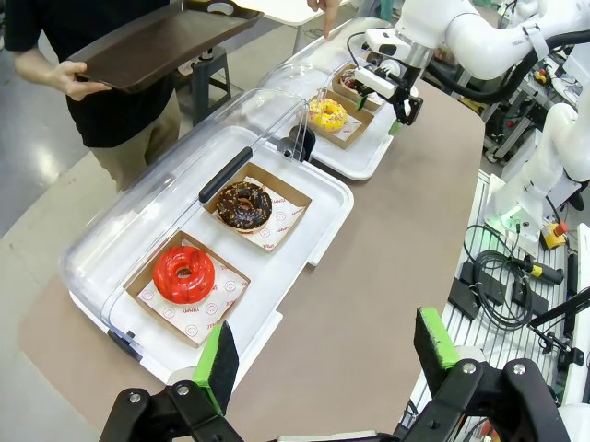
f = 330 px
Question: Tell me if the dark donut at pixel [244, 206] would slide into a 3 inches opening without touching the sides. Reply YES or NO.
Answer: NO

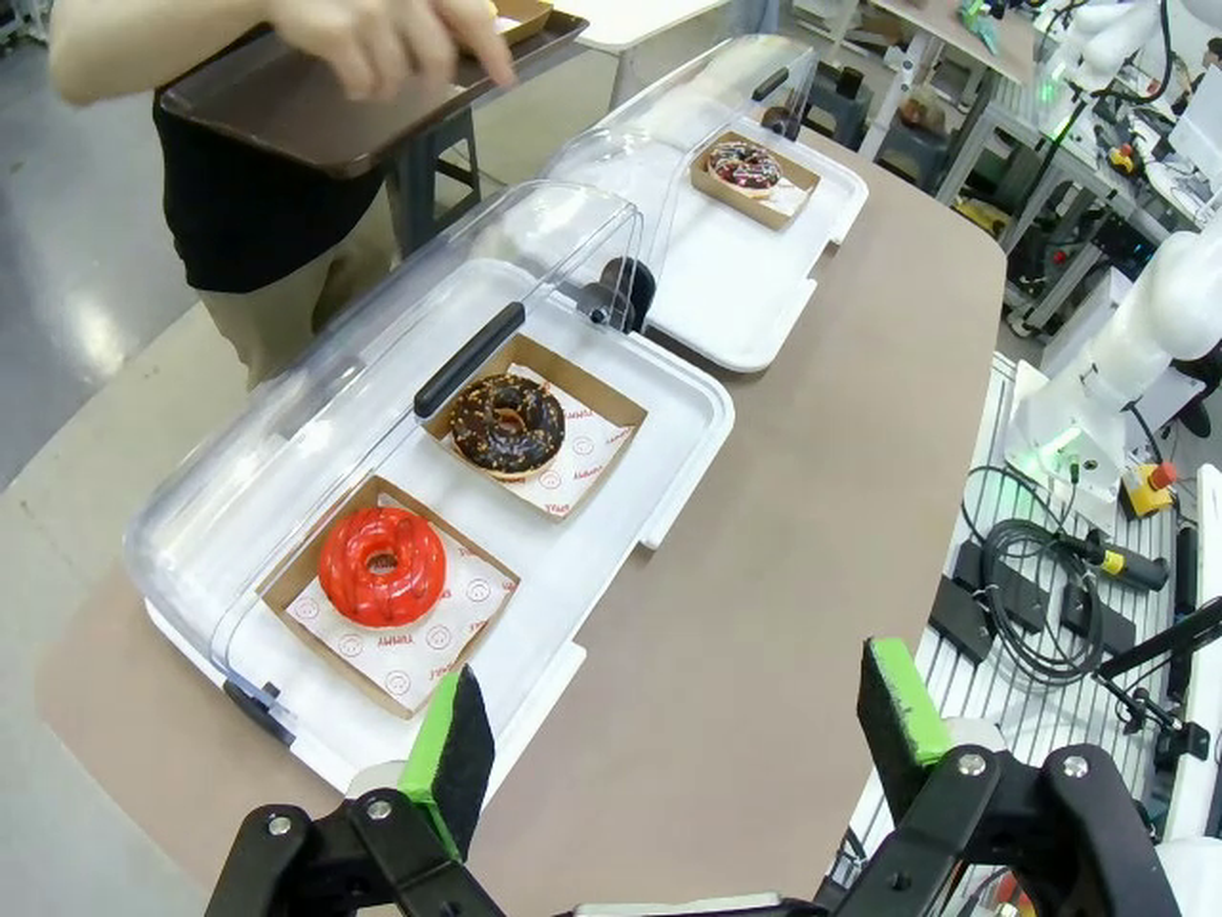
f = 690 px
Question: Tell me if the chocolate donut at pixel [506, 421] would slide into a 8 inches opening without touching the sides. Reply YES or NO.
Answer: YES

